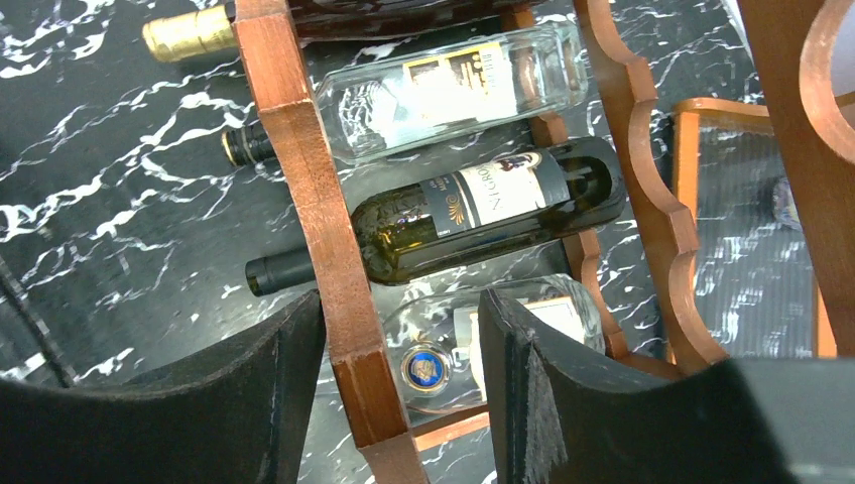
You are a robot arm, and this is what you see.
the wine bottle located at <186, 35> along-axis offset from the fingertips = 10 in
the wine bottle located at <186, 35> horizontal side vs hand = left
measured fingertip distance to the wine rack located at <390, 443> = 2 in
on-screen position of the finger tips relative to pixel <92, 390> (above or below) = above
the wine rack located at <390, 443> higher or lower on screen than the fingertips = lower
